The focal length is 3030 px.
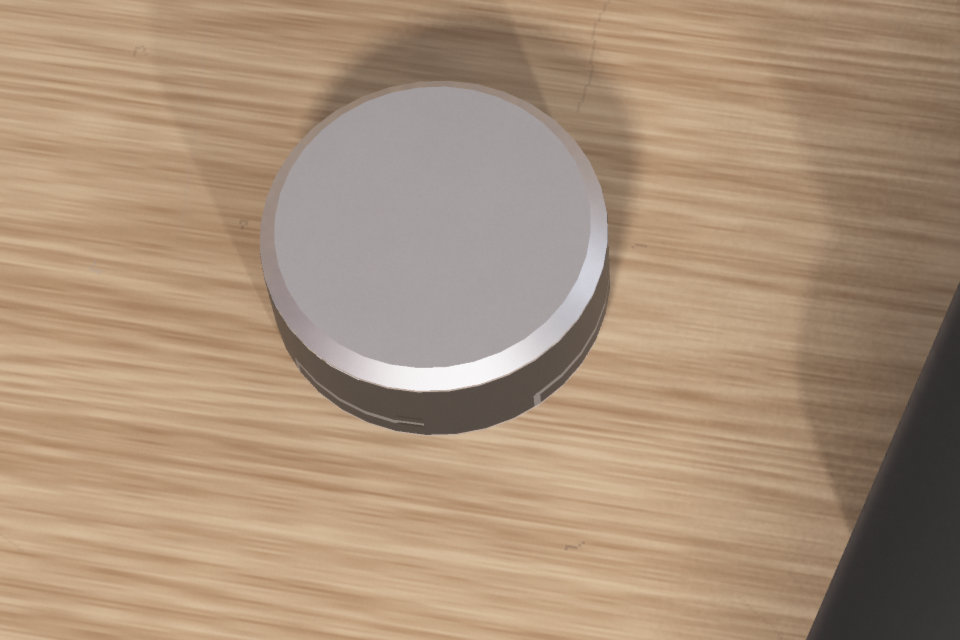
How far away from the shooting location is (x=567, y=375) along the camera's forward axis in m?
0.745

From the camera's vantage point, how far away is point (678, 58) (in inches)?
31.15

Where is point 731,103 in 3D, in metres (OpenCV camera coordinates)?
(0.065, -0.056, 0.785)

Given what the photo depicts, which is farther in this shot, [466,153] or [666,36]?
[666,36]

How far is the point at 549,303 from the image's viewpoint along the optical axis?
0.723 m

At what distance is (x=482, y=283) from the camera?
727mm

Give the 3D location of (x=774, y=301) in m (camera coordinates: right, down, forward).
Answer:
(0.074, -0.005, 0.759)

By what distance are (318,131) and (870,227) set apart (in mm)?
142

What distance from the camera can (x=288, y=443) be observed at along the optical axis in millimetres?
750

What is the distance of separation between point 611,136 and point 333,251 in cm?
9.1

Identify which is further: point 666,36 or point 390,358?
point 666,36

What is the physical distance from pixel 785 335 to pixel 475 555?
9.6 cm

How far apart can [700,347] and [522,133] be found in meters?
0.070

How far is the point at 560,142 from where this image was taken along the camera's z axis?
0.742m

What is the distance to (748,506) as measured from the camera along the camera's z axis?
0.736 meters

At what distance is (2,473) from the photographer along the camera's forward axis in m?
0.751

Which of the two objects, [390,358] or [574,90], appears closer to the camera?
[390,358]
